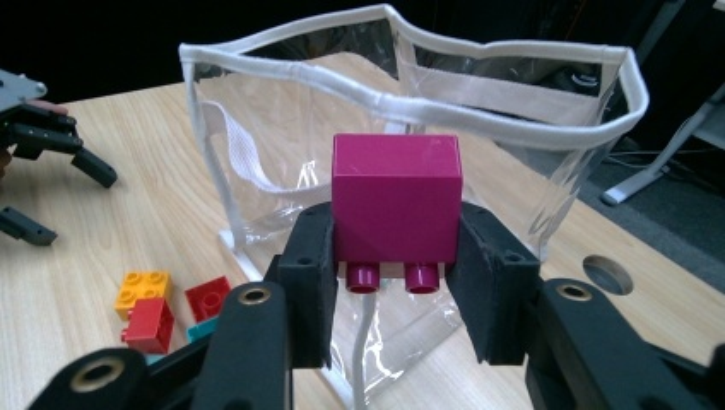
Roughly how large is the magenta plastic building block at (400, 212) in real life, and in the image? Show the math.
True size ~ 3.2 cm
Opposite edges: (331, 211), (458, 214)
Size in pixels = sqrt((458 - 331)**2 + (214 - 211)**2) = 127 px
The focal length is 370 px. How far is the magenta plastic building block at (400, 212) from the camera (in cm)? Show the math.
Distance = focal length * true size / size in pixels = 370 * 3.2 / 127 = 9.3 cm
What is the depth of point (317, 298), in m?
0.07
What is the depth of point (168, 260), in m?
0.32
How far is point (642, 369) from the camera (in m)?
0.05
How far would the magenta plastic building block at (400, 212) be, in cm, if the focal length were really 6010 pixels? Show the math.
Distance = focal length * true size / size in pixels = 6010 * 3.2 / 127 = 151.4 cm
